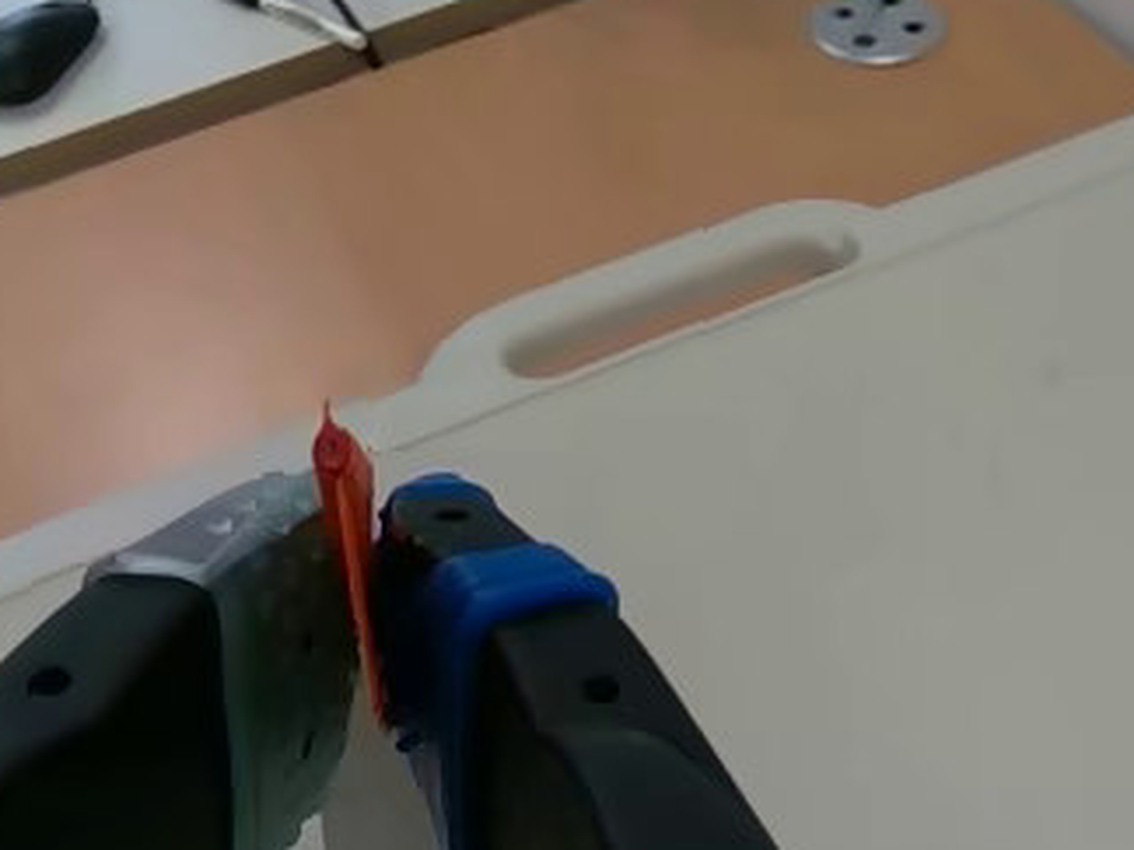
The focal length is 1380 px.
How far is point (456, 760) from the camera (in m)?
0.10
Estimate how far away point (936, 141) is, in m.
0.71
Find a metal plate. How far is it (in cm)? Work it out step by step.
Location: (866, 33)
Edges: (810, 26), (946, 26)
Span in pixels = 946 − 810 = 136 px
Real span ≈ 7.5 cm
Depth = focal length × real span / span in pixels = 1380 × 7.5 / 136 = 76.1 cm
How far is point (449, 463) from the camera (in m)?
0.33
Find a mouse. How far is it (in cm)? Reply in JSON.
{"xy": [15, 61], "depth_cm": 80.8}
